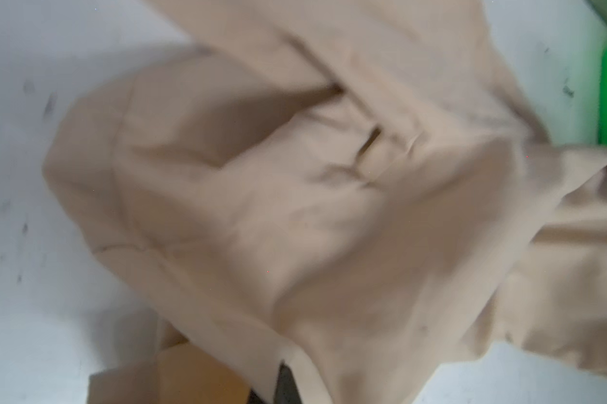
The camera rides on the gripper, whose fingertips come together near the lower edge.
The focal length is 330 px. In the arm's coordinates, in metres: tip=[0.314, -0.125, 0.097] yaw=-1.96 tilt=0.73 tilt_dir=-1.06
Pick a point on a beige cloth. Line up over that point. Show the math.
Beige cloth: pixel (319, 182)
Going straight down, the gripper lands at: (187, 312)
Offset right in the picture ≈ 0.067 m
Offset up in the picture ≈ 0.064 m
Picture right, in the arm's axes = (cos(yaw), sin(yaw)) = (cos(-1.96), sin(-1.96)) = (-0.379, -0.925)
Picture up, in the arm's axes = (-sin(yaw), cos(yaw)) = (0.925, -0.379)
Move = offset right × picture right + offset up × picture up = 0.067 × (-0.379, -0.925) + 0.064 × (0.925, -0.379) = (0.034, -0.086) m
Target = tip + move = (0.314, -0.125) + (0.034, -0.086) = (0.348, -0.211) m
Length of the move = √(0.034² + (-0.086)²) = 0.092 m
Already lined up (within 0.02 m)? 0.092 ≥ 0.02, so no
